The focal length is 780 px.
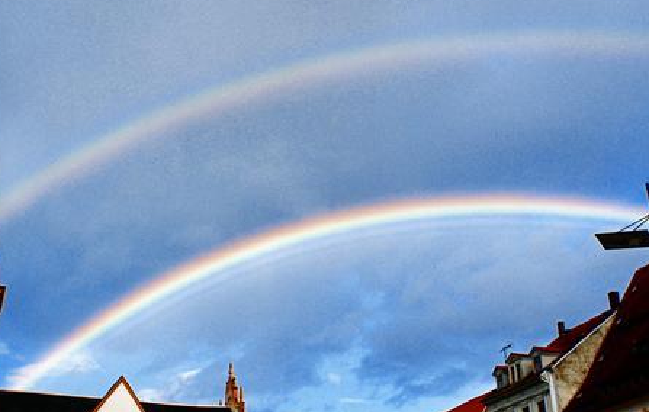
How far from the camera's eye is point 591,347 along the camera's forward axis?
5295cm

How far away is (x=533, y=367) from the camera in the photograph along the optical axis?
5452 centimetres

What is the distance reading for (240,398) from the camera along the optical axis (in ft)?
207

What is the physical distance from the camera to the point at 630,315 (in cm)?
5217

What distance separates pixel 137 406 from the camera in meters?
52.7

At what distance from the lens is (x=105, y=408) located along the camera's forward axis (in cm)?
5165

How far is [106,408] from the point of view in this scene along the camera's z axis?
2035 inches
